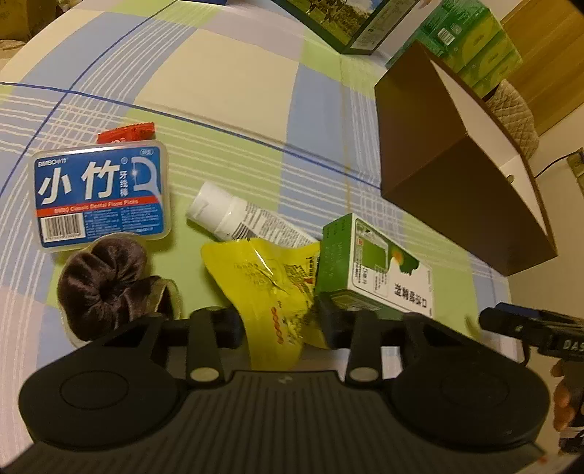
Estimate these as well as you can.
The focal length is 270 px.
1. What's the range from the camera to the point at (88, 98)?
around 0.173 meters
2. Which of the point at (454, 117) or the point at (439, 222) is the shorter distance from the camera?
the point at (454, 117)
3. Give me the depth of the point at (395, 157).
around 0.278 meters
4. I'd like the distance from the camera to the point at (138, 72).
around 0.206 meters
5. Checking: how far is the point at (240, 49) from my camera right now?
around 0.283 meters
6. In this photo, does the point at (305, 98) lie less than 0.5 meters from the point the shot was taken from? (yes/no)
yes
